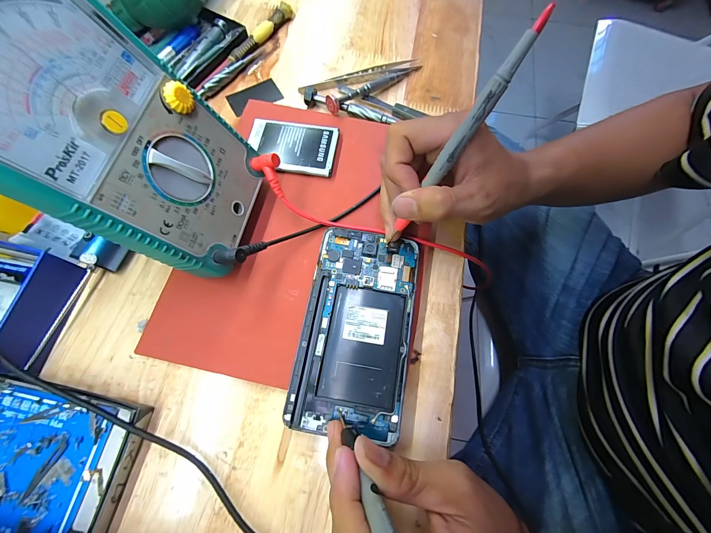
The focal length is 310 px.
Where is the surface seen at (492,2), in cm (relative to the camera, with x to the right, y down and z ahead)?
(71.0, -136.4, 159.4)

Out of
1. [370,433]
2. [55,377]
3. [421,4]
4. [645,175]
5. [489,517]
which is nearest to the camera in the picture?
[489,517]

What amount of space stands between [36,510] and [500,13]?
86.02 inches

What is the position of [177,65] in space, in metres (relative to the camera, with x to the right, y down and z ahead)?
(-0.178, -0.201, 0.308)

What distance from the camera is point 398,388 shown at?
0.212 metres

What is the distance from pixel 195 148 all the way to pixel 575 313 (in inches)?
17.87

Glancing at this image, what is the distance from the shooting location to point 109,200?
0.527 ft

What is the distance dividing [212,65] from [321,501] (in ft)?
1.294

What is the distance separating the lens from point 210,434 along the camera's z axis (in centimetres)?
20.9

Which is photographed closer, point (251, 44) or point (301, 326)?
point (301, 326)

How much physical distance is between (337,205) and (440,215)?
9.9 centimetres

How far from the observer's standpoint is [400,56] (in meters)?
0.340

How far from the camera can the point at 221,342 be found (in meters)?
0.223

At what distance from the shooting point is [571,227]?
17.05 inches

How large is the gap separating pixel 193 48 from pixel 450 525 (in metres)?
0.440

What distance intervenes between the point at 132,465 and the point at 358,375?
15.8 cm

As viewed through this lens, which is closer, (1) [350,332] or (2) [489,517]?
(2) [489,517]

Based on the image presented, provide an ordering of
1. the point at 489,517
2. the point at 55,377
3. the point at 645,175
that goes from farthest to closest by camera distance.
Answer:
the point at 645,175 > the point at 55,377 > the point at 489,517

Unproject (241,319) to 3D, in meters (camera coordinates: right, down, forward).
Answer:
(-0.085, 0.040, 0.229)

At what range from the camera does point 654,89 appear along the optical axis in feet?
2.885

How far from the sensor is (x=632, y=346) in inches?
11.30

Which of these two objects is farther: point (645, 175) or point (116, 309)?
point (645, 175)

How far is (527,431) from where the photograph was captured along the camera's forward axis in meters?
0.369
